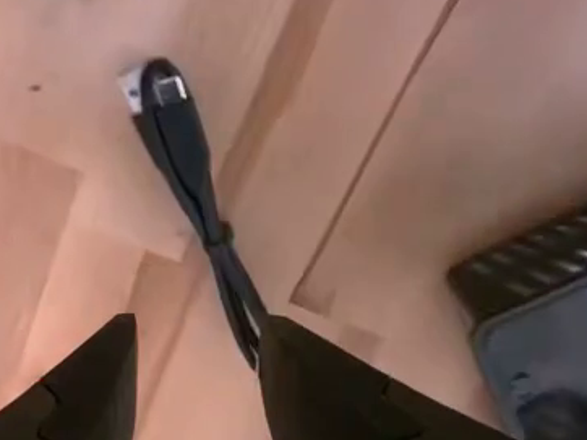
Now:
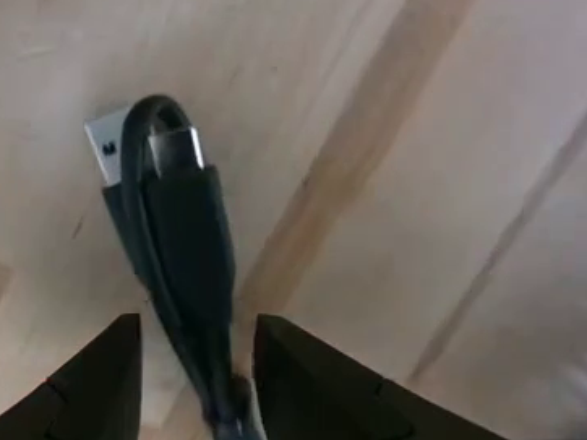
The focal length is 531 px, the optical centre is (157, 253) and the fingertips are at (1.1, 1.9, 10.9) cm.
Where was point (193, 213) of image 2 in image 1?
[183, 125]
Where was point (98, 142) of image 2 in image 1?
[126, 88]
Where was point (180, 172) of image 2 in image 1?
[173, 103]
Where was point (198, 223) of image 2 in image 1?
[189, 127]
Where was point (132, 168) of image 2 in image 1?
[146, 104]
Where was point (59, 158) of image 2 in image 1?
[104, 99]
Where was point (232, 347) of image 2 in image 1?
[219, 205]
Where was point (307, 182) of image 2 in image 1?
[255, 98]
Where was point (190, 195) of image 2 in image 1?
[180, 115]
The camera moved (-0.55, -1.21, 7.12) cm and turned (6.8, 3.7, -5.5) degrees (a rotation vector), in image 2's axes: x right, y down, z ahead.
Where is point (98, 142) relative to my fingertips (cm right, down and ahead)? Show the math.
Match in image 1: (126, 88)
Lens distortion: small
With the camera's turn undone = (126, 88) rotated by (-6.8, -3.7, 5.5) degrees = (105, 151)
Shift in y = 151 − 142 = 9 px, too small to triangulate
Depth by eye ≈ 10.0 cm
Right of the camera = (x − centre x) × depth / focal length = (98 − 157) × 10.0 / 531 = -1.1 cm
Down from the camera = (y − centre y) × depth / focal length = (142 − 253) × 10.0 / 531 = -2.1 cm
From the fingertips = (right, down, depth) − fingertips = (-1.1, -2.1, 10.0) − (1.1, 1.9, 10.9) = (-2.2, -4.0, -0.9) cm
Would closing now pinch that exact spot? no
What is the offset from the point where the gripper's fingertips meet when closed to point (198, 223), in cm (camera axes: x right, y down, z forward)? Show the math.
Match in image 1: (189, 127)
Lens distortion: small
With the camera's turn undone = (189, 127) rotated by (-6.8, -3.7, 5.5) degrees = (163, 194)
Shift in x = 163 − 198 = -35 px
Pixels from centre = 163 − 157 = 6 px
Depth = (focal length × move right − pixels from centre × move ahead) / shift = (531 × (-0.55) − 6 × 7.12) / (-35) = (-292.05 − 42.72) / (-35) = -334.77 / (-35) = 9.6 cm
Right of the camera = (x − centre x) × depth / focal length = (198 − 157) × 9.6 / 531 = 0.7 cm
Down from the camera = (y − centre y) × depth / focal length = (223 − 253) × 9.6 / 531 = -0.5 cm
From the fingertips = (right, down, depth) − fingertips = (0.7, -0.5, 9.6) − (1.1, 1.9, 10.9) = (-0.4, -2.4, -1.3) cm
Would closing now pinch that exact spot? no
